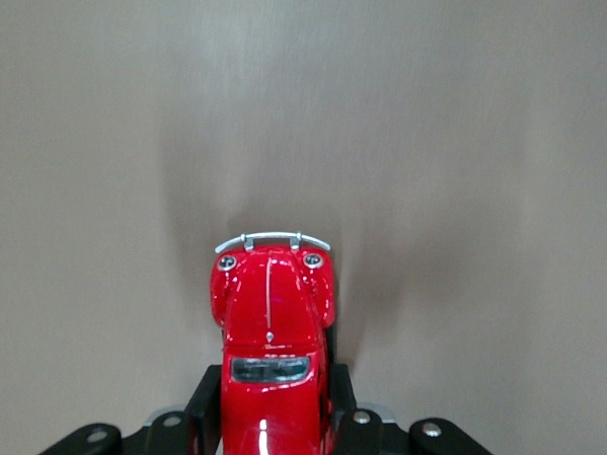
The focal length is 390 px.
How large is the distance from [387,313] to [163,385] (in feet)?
0.330

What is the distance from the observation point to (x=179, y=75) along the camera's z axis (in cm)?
15.1

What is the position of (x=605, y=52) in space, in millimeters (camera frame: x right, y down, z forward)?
(109, -63, 143)

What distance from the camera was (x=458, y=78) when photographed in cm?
14.6

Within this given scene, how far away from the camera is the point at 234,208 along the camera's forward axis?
156mm

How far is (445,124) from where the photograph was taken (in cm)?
14.8

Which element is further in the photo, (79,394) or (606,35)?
(79,394)

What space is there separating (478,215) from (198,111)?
4.55 inches

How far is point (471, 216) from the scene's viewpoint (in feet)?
0.499

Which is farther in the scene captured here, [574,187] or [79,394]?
[79,394]

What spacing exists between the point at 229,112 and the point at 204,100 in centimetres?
1.1

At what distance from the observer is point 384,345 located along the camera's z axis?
0.160 metres

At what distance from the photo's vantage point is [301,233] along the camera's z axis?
0.154 m

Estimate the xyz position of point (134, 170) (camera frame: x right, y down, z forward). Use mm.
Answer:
(-67, -23, 156)

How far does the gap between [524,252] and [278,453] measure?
11.8 centimetres

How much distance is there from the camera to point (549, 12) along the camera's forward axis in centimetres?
14.2

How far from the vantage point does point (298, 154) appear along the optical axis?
0.152m

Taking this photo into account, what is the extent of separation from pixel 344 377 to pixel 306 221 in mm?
61

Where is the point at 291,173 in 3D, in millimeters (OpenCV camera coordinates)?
(-5, -21, 153)

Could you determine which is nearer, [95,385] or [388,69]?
[388,69]

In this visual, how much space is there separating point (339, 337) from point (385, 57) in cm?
11.1
